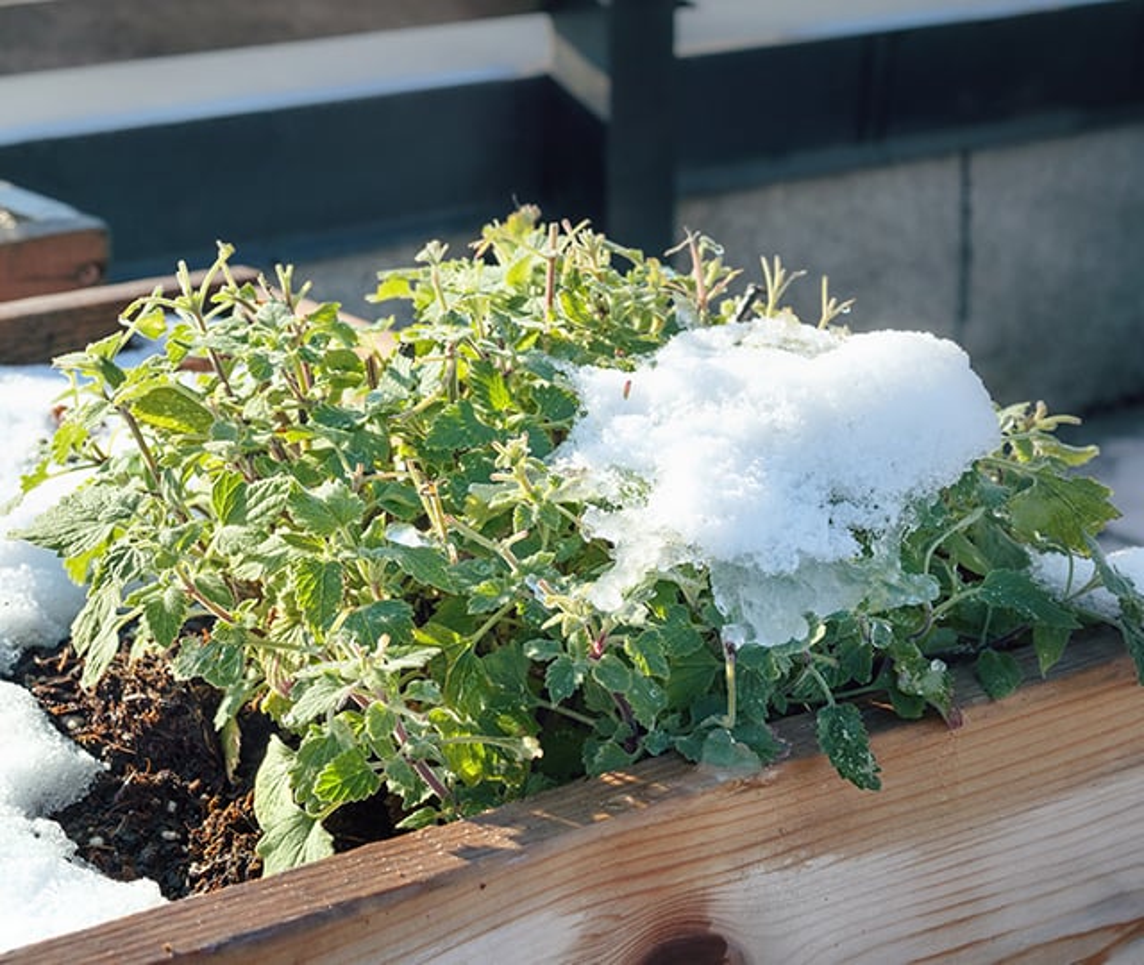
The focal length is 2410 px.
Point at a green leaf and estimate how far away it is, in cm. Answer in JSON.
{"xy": [285, 817], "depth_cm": 91.8}
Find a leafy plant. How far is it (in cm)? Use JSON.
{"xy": [479, 540], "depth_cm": 87.4}
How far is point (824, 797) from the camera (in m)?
0.891
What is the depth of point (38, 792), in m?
0.974
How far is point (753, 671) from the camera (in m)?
0.894
